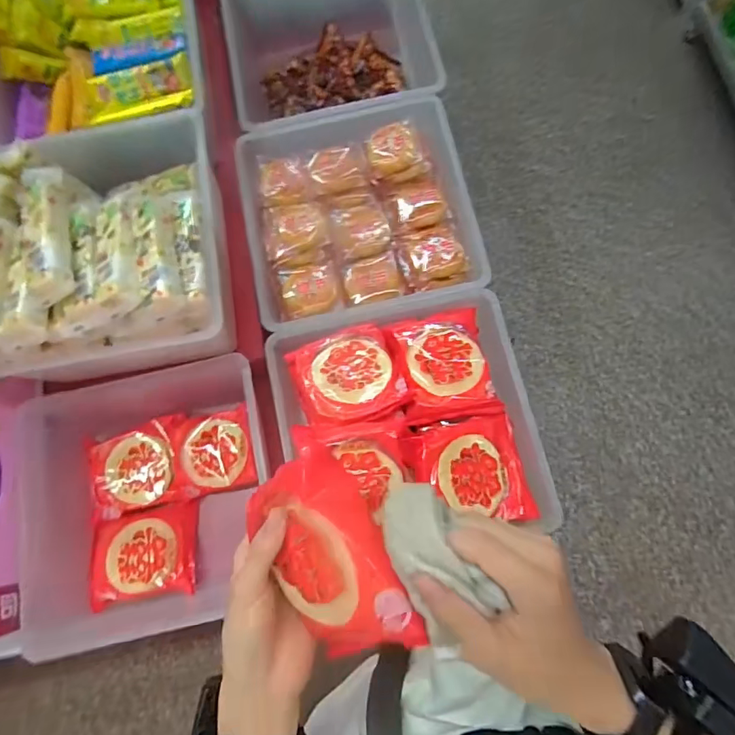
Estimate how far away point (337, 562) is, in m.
0.301
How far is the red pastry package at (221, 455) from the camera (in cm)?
69.0
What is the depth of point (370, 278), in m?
0.646
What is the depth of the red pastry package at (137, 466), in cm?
69.9
